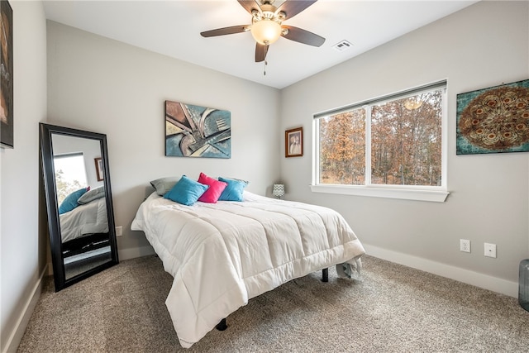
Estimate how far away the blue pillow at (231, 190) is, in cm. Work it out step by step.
Edge pixels: (219, 181), (246, 181)
True size ≈ 32.7 cm
Size in the image = 246 - 219 = 27 px
Focal length ≈ 230 px
Distance from the camera = focal length · true size / size in the image = 230 · 32.7 / 27 = 278.6 cm
